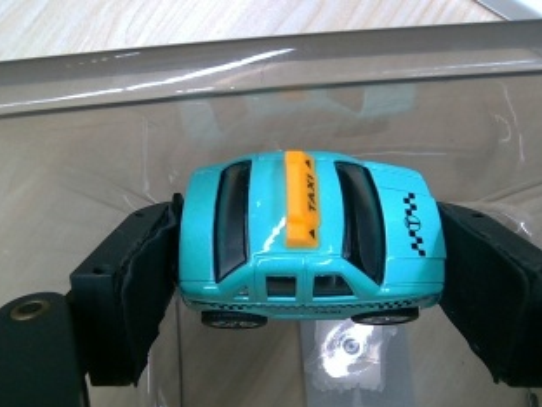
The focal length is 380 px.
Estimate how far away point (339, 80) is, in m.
0.07
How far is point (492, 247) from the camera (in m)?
0.07
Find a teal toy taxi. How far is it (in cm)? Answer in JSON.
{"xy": [311, 239], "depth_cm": 7.5}
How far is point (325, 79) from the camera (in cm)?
6.7
